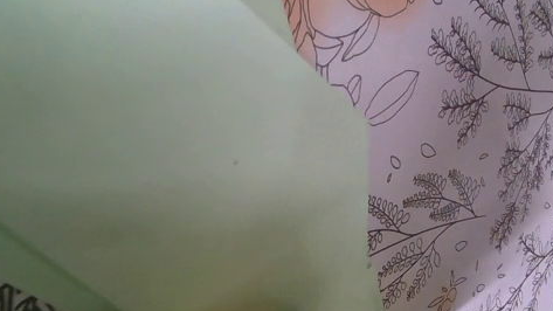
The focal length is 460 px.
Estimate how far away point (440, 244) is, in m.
0.128
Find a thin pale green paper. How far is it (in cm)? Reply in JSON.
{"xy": [138, 128], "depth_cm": 6.6}
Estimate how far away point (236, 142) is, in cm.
7.8
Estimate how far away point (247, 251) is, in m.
0.083
